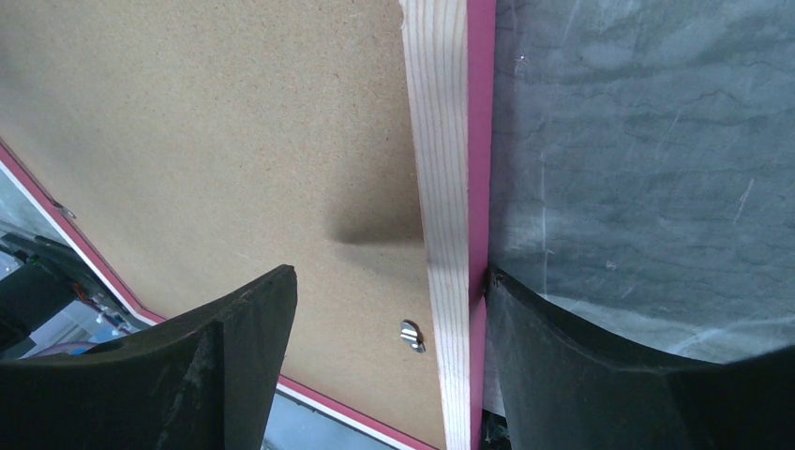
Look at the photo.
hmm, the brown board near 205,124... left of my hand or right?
left

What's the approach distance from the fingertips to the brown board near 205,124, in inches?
1.6

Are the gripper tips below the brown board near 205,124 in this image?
yes

